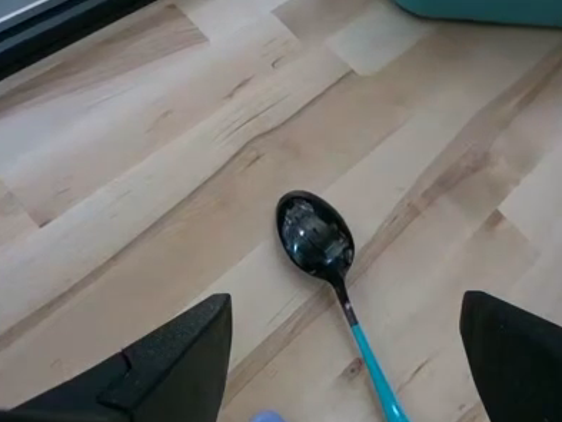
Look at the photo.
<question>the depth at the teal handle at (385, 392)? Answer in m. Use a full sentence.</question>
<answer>In camera coordinates, the teal handle at (385, 392) has a depth of 0.255 m.</answer>
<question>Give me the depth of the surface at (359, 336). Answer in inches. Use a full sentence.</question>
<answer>The depth of the surface at (359, 336) is 10.3 in.</answer>
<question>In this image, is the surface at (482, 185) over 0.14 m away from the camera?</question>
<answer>yes</answer>
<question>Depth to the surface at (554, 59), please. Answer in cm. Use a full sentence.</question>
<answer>In this image, the depth of the surface at (554, 59) is roughly 38.0 cm.</answer>
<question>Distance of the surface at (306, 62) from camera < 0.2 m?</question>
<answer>no</answer>
